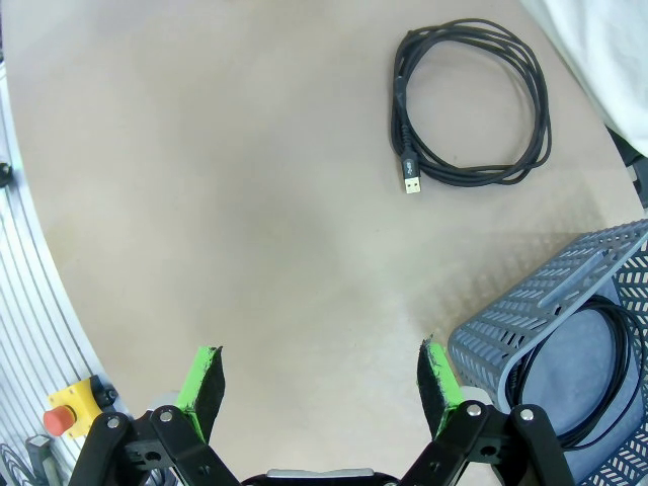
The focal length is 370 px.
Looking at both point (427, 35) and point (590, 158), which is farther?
point (590, 158)

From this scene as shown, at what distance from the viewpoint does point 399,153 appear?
305 millimetres

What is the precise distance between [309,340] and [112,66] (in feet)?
1.147

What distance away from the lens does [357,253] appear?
0.309 meters

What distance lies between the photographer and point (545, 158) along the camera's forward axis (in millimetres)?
297

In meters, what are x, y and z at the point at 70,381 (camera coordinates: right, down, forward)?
(-0.394, 0.201, 0.447)

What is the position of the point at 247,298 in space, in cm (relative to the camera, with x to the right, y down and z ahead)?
(-6.5, 4.0, 30.8)

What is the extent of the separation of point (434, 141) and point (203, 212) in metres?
0.217

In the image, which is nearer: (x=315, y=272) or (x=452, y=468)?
(x=452, y=468)

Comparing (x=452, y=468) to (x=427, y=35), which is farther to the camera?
(x=427, y=35)

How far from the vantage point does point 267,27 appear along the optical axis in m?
0.314

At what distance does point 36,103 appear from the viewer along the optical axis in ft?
1.021

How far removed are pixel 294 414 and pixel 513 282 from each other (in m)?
0.235

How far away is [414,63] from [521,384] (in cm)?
30.9

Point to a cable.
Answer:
(399, 110)

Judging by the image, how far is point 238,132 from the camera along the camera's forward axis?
311mm

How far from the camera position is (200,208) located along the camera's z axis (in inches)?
12.19

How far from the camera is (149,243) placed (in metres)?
0.309
